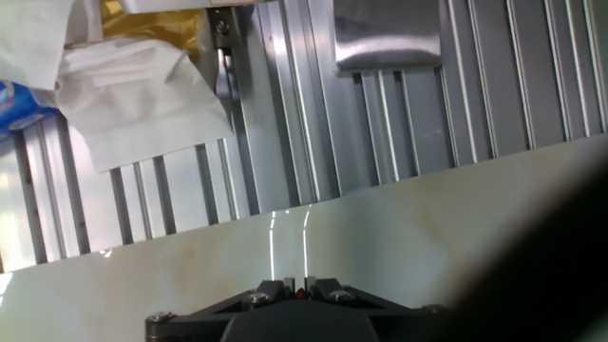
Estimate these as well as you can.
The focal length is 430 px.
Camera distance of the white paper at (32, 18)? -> 33.3 cm
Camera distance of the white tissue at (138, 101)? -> 36.8 cm
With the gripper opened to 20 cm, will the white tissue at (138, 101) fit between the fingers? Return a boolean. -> true
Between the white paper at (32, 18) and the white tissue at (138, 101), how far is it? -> 9.6 cm
